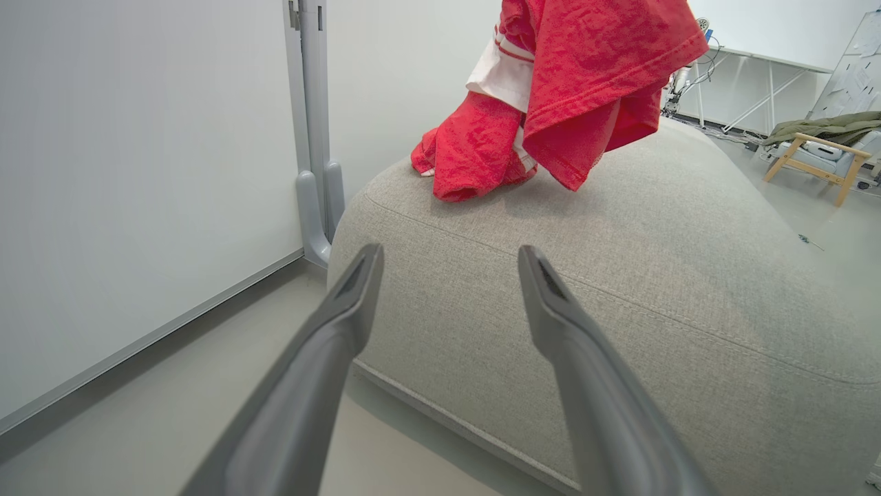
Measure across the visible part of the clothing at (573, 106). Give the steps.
Actual size: about 16.9 cm
Endpoints: (484, 52), (631, 141)
Apparent size = sqrt((631 - 484)^2 + (141 - 52)^2) = 172 px
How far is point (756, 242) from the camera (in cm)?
33.2
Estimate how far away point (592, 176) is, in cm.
40.6
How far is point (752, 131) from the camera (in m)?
3.110
